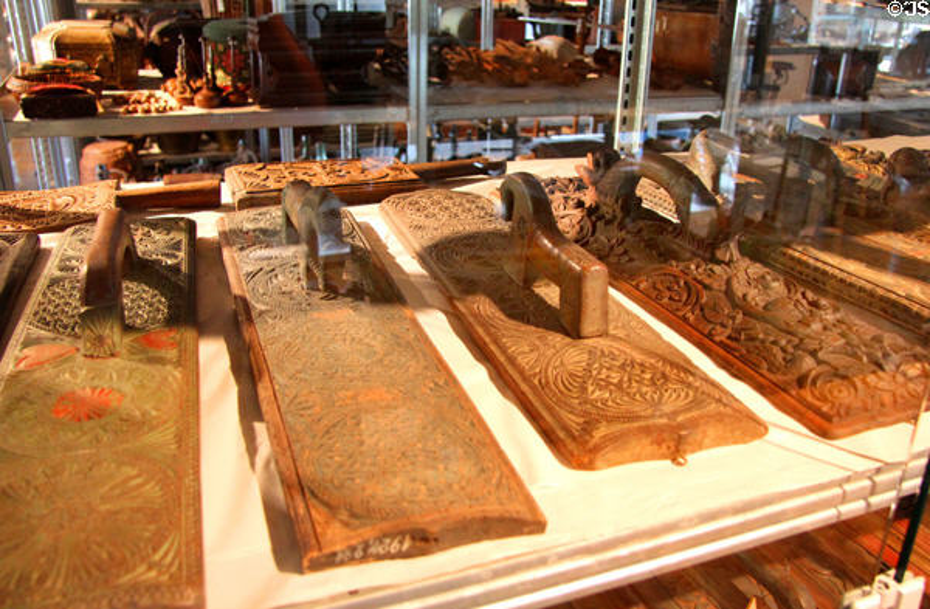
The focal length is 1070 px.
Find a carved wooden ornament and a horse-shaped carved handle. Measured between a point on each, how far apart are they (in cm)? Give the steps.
Carved wooden ornament: at (558, 366), depth ≈ 104.6 cm
Horse-shaped carved handle: at (554, 258), depth ≈ 112.6 cm
Difference across the image ≈ 10.9 cm
Depth difference = 112.6 - 104.6 = 8.0 cm
Straight-line distance = √(difference across the image² + depth difference²) = √(10.9² + 8.0²) = 13.5 cm
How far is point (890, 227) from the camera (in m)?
1.284
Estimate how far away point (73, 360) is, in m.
1.034
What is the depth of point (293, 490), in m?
0.873
